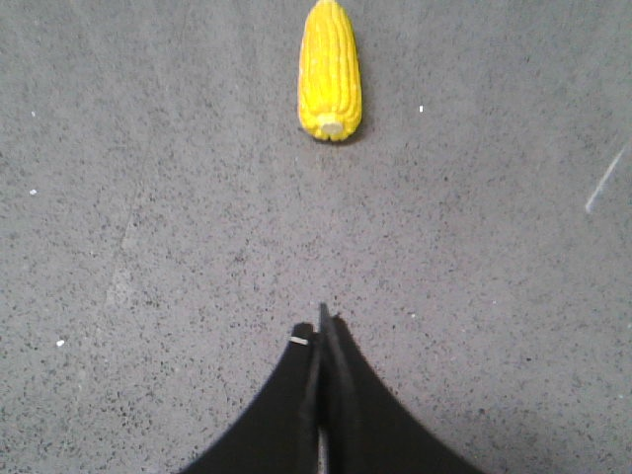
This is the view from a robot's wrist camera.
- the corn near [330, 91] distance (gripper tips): 29 cm.
